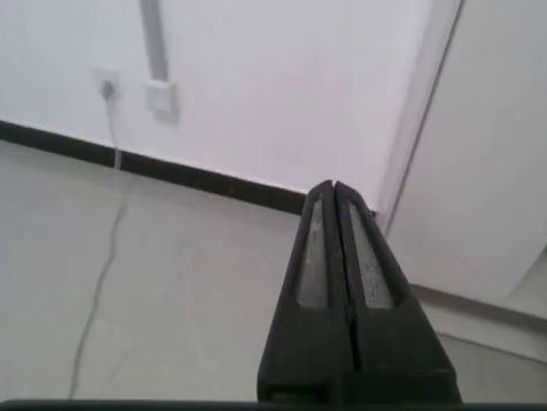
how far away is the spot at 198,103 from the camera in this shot 84.6 centimeters
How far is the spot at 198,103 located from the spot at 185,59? 9.4 centimeters
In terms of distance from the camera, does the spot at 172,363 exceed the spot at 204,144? No
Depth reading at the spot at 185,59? 79.6 centimeters
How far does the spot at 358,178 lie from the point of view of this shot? 83.6 centimeters
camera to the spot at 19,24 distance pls 87.0 centimeters
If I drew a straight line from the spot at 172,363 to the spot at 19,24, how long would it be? 81.0 centimeters
